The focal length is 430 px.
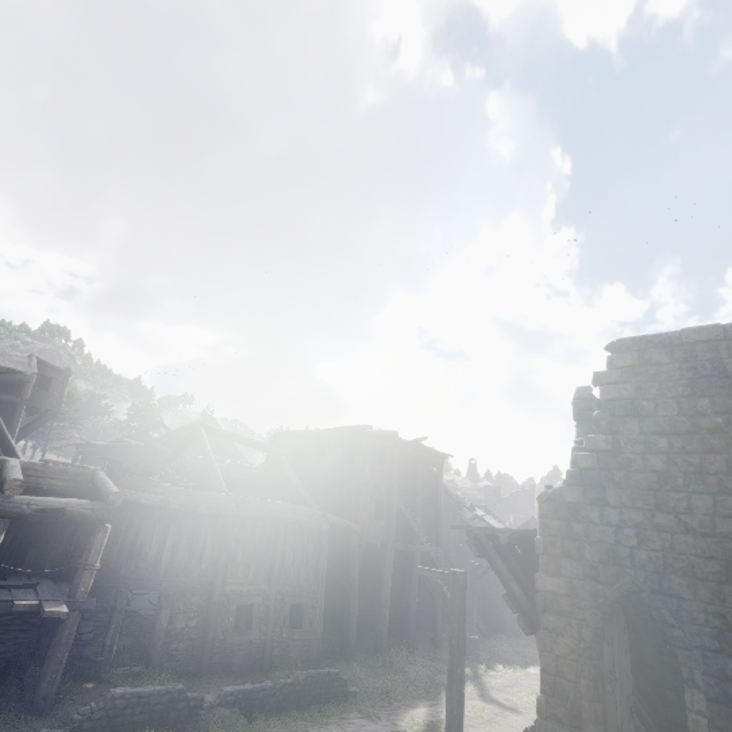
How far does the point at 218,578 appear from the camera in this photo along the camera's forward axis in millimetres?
15256

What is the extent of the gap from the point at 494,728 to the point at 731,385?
42.2ft

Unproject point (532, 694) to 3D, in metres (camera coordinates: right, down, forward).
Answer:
(6.68, 13.27, 17.40)

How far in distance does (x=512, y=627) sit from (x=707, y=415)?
2646 cm

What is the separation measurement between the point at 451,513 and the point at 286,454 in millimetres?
13918

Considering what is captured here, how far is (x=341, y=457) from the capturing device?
23.7 metres

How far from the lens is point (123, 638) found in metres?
15.7

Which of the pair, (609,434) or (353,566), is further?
(353,566)

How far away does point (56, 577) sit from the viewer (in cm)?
1214

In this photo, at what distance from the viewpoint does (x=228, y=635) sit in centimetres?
1516

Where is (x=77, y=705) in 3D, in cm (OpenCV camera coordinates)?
(-721, 851, 1050)

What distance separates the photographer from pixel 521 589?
11.9 meters

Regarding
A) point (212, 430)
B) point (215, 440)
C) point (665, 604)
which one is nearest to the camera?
point (665, 604)

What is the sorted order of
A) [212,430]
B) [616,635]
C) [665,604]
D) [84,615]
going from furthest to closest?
[212,430] → [84,615] → [616,635] → [665,604]

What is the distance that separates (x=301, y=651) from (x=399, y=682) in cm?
403

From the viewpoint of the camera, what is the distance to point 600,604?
954 centimetres

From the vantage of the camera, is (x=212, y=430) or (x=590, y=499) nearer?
(x=590, y=499)

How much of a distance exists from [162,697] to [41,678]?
283cm

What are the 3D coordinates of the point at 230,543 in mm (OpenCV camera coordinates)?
(-5097, 6683, 15946)

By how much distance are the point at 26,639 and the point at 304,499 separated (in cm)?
1080

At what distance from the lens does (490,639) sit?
2537cm

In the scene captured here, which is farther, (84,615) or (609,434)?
(84,615)

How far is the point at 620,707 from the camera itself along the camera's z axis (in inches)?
376
